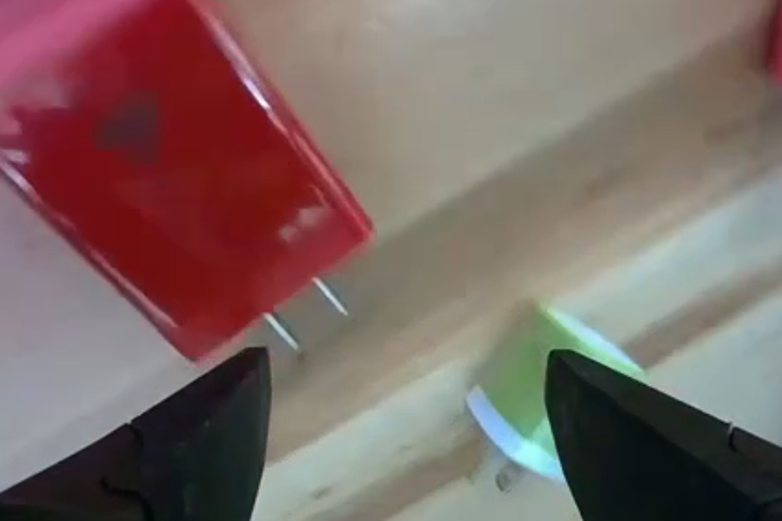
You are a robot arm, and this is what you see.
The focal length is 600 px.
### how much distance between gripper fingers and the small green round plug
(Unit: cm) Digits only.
5.5

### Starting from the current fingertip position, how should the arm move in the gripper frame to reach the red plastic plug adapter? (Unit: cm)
left by 4.1; up by 3.5; forward by 0.5

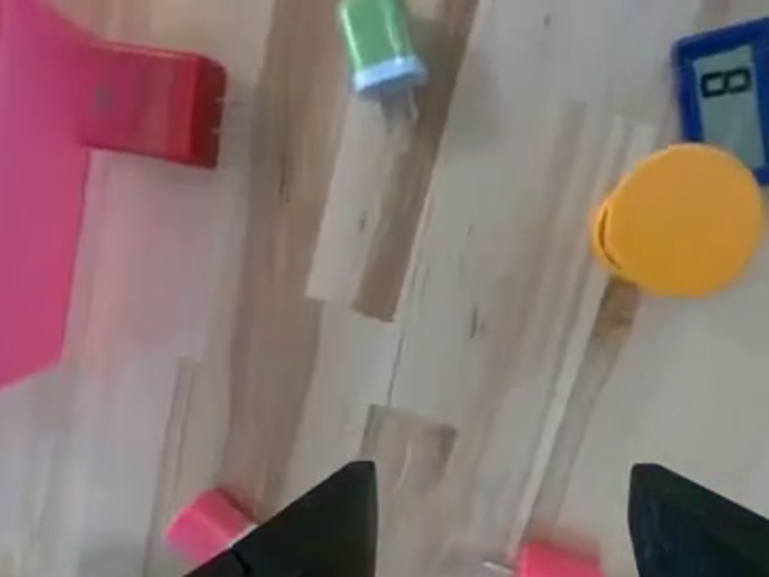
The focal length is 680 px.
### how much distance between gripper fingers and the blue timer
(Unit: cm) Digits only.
23.1

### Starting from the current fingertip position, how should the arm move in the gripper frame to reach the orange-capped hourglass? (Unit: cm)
right by 6.0; up by 3.3; forward by 10.7

